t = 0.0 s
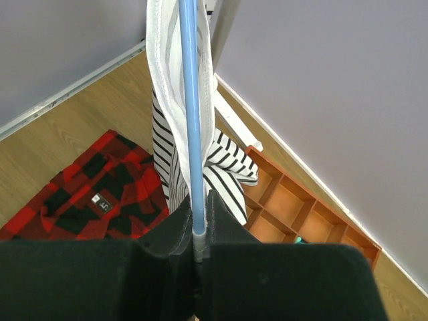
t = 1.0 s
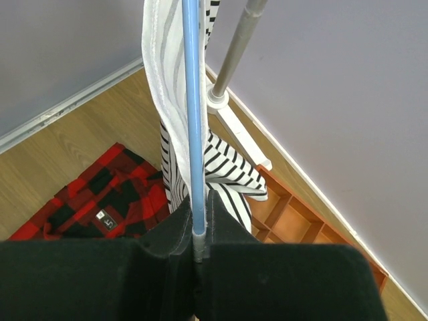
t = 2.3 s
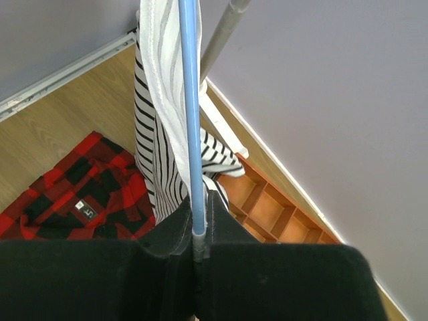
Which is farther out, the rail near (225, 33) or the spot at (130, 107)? spot at (130, 107)
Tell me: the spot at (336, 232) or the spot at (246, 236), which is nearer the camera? spot at (246, 236)
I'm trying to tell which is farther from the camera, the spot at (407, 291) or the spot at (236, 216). spot at (407, 291)
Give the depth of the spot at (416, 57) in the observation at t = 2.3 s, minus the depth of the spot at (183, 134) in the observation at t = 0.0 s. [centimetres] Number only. 17.3
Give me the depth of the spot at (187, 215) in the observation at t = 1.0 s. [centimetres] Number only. 10.4
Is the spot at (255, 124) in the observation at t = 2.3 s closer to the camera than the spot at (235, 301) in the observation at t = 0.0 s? no
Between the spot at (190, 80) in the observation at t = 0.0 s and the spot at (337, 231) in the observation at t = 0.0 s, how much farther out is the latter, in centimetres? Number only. 45.6
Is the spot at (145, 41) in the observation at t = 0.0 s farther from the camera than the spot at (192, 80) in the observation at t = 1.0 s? yes
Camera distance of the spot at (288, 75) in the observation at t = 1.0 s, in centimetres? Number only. 45.0
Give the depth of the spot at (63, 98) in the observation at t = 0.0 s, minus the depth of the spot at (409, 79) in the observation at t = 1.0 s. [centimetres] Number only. 18.1
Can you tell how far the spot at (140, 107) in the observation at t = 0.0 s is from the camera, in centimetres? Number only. 52.7
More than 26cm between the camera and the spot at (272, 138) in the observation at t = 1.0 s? yes
